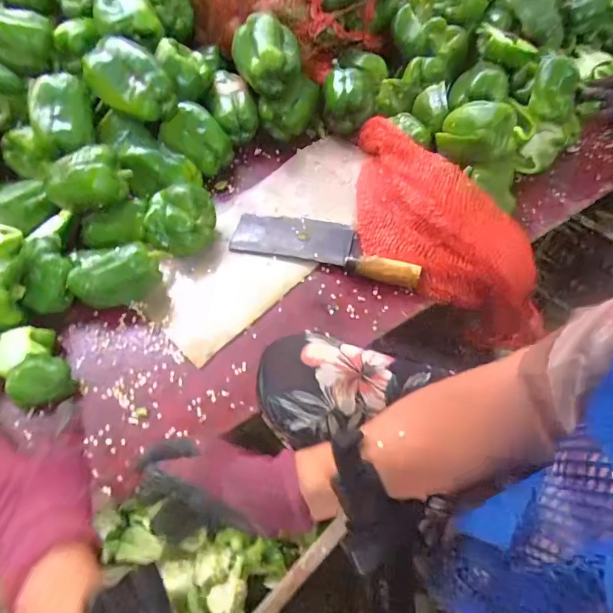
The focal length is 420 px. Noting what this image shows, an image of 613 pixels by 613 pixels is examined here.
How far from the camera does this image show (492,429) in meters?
0.324

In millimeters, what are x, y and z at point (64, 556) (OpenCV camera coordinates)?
(-154, 158, 269)

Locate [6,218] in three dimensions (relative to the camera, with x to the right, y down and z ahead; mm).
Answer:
(-376, -110, 531)

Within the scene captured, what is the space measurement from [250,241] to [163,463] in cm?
32.5

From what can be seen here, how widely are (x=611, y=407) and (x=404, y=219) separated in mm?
385

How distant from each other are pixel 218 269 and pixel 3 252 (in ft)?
0.832

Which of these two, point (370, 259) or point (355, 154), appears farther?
point (355, 154)

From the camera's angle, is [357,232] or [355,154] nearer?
[357,232]

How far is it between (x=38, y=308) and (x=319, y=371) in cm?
36.6

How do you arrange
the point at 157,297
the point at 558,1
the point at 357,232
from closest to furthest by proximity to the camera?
the point at 157,297 < the point at 357,232 < the point at 558,1

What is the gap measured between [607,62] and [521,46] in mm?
240

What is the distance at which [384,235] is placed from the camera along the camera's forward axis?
1.863 feet

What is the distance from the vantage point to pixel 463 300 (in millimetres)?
568

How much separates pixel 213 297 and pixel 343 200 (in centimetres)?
26.0

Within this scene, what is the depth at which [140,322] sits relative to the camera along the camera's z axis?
0.523 meters

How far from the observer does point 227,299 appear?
0.595 meters

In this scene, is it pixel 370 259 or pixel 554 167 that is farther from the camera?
pixel 554 167

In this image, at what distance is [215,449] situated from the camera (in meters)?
0.355

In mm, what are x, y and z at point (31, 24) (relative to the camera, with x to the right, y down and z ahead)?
(-382, -392, 588)

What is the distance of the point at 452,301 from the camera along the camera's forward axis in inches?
22.10

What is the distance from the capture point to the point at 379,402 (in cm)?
36.6

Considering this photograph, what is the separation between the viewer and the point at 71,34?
0.612m

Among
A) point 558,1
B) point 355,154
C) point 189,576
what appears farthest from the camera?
point 558,1
